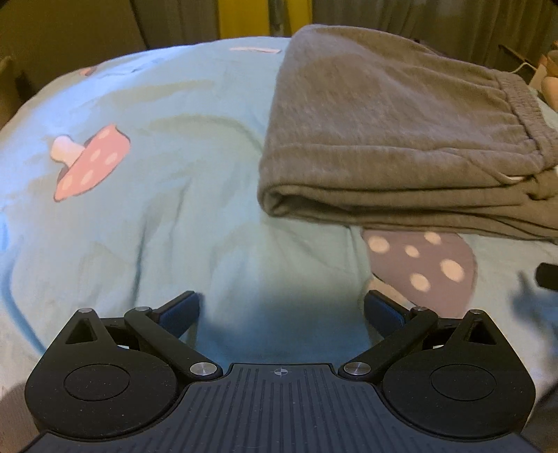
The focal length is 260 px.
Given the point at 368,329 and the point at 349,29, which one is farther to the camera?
the point at 349,29

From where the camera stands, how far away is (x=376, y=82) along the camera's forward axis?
180 mm

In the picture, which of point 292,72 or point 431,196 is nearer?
point 431,196

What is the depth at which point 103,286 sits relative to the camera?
15.2 cm

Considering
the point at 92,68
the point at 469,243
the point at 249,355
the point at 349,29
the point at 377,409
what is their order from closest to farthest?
the point at 377,409
the point at 249,355
the point at 469,243
the point at 349,29
the point at 92,68

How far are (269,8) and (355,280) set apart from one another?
3.573ft

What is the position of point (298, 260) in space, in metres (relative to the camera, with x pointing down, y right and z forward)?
(0.019, 0.010, 0.174)

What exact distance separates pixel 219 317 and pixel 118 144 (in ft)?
0.691

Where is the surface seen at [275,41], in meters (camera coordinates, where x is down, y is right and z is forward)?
(-0.318, -0.012, 0.350)

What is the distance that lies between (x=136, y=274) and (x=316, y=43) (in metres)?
0.257

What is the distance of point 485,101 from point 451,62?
0.064 m

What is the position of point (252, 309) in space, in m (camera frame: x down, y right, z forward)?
(0.048, -0.018, 0.155)

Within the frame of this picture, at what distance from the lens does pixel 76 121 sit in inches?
10.22

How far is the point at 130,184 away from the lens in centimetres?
19.6

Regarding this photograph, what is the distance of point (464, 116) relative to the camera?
7.53 inches

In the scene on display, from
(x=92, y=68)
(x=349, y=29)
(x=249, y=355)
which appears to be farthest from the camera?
(x=92, y=68)

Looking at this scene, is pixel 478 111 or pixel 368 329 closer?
pixel 368 329

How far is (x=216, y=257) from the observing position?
0.562 ft

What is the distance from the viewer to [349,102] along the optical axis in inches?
7.00

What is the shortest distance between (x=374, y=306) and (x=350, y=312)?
0.110 feet

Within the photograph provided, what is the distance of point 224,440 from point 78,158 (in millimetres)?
312

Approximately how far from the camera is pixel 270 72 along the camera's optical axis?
280mm

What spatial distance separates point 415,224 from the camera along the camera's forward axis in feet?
0.589
